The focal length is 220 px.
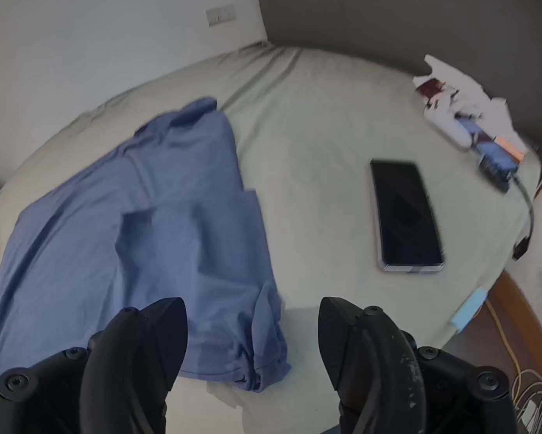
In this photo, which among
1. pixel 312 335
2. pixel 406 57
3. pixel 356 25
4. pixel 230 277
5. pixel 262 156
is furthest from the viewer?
pixel 356 25

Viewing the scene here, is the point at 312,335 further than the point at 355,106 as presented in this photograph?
No

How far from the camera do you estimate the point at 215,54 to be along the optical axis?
106.0 cm

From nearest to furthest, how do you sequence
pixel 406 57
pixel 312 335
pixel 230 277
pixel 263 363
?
pixel 263 363
pixel 312 335
pixel 230 277
pixel 406 57

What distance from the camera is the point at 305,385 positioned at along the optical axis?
5.64 inches

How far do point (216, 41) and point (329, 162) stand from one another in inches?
49.51

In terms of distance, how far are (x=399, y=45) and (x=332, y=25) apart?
318mm

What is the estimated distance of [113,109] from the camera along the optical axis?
76.7cm

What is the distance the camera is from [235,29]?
0.997m

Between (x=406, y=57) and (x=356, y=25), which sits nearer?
(x=406, y=57)

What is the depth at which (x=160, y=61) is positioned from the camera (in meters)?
0.948

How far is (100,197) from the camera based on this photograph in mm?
319

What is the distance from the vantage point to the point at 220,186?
28.0cm

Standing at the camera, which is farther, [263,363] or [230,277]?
[230,277]

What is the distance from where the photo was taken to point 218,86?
1.958 ft

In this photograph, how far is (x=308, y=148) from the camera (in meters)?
0.321

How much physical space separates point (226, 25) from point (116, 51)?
661 millimetres

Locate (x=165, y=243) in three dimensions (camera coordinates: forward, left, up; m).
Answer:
(0.239, 0.123, -0.032)

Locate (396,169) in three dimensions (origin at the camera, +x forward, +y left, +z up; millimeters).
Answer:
(260, -166, 60)

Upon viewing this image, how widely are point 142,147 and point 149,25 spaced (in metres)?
1.057

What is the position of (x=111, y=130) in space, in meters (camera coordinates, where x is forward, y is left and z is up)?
(0.559, 0.517, 0.276)

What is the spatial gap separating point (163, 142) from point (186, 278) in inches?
11.60

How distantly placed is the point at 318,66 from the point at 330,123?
0.396m
